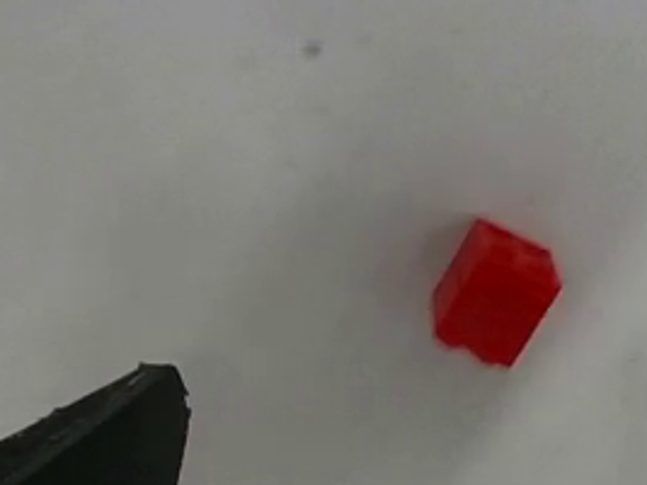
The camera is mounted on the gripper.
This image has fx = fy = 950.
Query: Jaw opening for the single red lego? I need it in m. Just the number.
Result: 0.020
